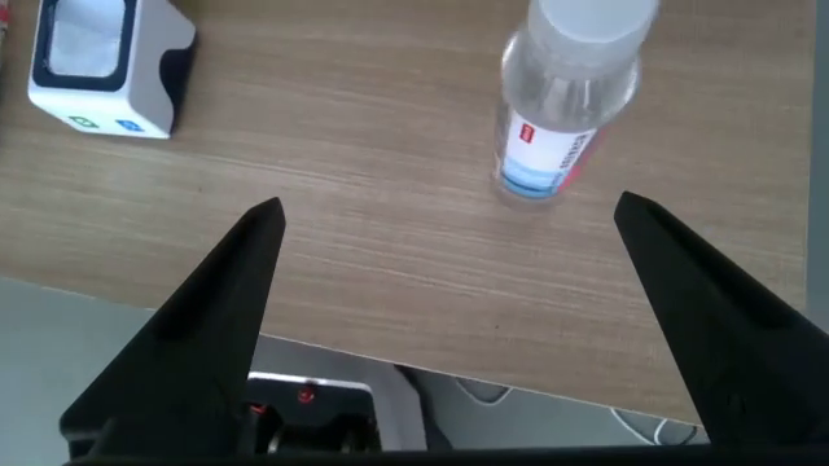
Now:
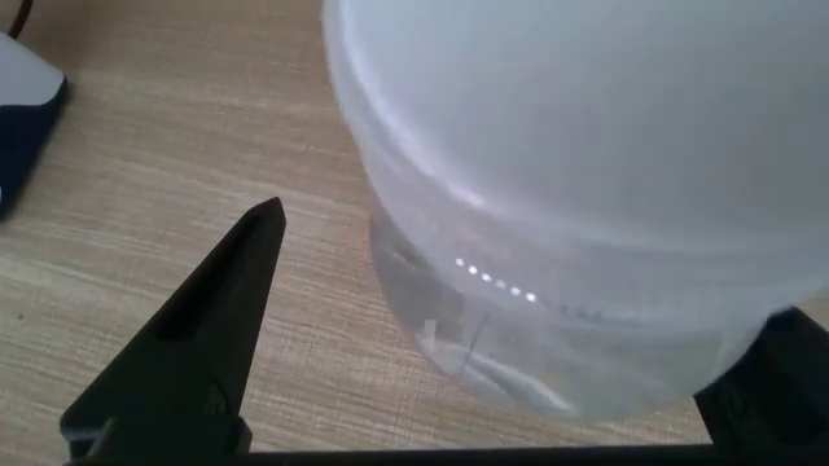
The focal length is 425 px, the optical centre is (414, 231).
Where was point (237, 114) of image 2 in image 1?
[319, 45]
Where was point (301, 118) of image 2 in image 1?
[365, 45]
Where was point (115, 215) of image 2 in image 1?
[246, 121]
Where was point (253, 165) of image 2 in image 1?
[336, 80]
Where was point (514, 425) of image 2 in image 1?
[522, 229]
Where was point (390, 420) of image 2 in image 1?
[445, 231]
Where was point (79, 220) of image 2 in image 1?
[222, 127]
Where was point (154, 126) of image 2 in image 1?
[260, 58]
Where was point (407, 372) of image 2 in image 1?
[454, 203]
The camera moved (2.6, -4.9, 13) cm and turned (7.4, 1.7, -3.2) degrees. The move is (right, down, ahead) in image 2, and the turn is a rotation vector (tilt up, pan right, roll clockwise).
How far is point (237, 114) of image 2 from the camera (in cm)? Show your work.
In image 1: (319, 45)
Lens distortion: small
Without the rotation = (319, 45) rotated by (-7.4, -1.7, 3.2) degrees = (319, 101)
Shift in x = 319 - 237 = 82 px
Pixels from centre = 319 - 414 = -95 px
Depth = (focal length × move right - pixels from centre × move ahead) / shift = (425 × 2.6 - (-95) × 13) / 82 = (1105 - (-1235)) / 82 = 2340 / 82 = 28.5 cm
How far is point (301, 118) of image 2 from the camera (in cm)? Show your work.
In image 1: (365, 45)
Lens distortion: small
Without the rotation = (365, 45) rotated by (-7.4, -1.7, 3.2) degrees = (363, 104)
Shift in x = 363 - 301 = 62 px
Pixels from centre = 363 - 414 = -51 px
Depth = (focal length × move right - pixels from centre × move ahead) / shift = (425 × 2.6 - (-51) × 13) / 62 = (1105 - (-663)) / 62 = 1768 / 62 = 28.5 cm
